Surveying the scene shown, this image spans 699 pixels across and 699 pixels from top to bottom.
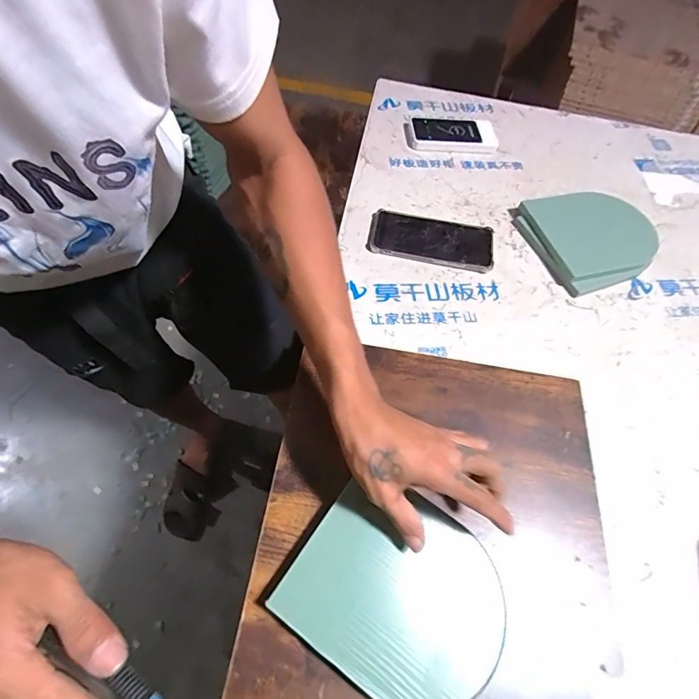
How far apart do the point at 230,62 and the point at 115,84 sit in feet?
0.220

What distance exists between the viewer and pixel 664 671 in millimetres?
336

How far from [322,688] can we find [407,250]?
1.524 ft

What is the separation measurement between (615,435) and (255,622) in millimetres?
402

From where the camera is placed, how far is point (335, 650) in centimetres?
31.1

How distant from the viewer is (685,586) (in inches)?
14.58

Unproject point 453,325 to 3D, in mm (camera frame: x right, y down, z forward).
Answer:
(128, -29, 497)

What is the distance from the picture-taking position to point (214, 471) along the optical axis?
114.7 cm

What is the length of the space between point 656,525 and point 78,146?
0.561 metres

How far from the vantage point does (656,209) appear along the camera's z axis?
0.616m

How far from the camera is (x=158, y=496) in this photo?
3.681ft

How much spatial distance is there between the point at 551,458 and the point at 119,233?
1.489 feet

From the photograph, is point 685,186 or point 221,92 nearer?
point 221,92

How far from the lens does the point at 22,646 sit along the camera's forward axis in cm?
22.6

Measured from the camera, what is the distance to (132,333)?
567 mm

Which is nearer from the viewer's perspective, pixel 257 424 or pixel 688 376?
pixel 688 376

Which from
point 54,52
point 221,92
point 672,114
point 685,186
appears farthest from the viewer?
point 672,114

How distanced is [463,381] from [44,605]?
394 mm

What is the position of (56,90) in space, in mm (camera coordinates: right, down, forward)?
(-146, -129, 202)

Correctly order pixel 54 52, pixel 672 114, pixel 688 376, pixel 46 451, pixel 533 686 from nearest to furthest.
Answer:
pixel 54 52 → pixel 533 686 → pixel 688 376 → pixel 672 114 → pixel 46 451

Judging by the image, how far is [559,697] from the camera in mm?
322

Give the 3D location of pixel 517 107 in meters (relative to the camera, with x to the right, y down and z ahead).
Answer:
(0.302, -0.435, 0.724)

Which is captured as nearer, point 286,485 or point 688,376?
point 286,485
